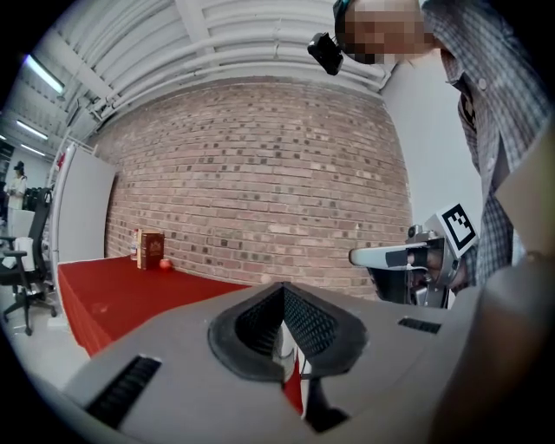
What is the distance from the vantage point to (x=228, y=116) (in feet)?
2.63

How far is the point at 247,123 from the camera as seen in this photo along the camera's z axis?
79.5cm

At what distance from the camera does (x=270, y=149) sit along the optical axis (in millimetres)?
776

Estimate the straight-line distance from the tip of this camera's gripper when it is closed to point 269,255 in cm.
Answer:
62.5

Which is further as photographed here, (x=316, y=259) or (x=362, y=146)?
(x=362, y=146)

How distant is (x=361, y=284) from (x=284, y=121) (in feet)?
3.95

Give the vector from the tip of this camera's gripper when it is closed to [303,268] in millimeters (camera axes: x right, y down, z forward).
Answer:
(131, 218, 599)

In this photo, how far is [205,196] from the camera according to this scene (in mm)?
744

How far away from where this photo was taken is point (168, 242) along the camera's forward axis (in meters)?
0.71

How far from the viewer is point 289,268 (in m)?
0.71

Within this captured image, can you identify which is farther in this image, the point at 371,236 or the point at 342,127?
the point at 342,127

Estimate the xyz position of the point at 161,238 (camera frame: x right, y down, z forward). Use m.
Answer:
(-0.778, 0.116, 0.692)

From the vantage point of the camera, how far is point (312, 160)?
771 millimetres

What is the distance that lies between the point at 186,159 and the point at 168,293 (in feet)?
2.78

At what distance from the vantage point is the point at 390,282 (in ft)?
0.49

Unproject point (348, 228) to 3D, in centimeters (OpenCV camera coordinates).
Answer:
(41.3, 4.8, 73.2)

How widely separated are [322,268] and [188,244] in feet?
2.70

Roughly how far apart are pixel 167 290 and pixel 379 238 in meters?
1.21

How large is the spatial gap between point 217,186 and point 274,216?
1.314ft

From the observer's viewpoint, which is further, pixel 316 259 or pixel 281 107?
pixel 281 107

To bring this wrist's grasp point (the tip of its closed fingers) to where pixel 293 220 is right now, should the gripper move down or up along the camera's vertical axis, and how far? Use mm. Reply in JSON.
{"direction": "up", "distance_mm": 53}

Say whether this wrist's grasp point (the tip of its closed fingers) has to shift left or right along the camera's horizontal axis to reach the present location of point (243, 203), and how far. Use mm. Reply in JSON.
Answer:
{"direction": "left", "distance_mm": 218}

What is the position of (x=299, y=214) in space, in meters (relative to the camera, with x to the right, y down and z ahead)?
(0.116, -0.034, 0.738)

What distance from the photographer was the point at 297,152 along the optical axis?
0.78m

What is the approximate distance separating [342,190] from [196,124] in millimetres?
1198
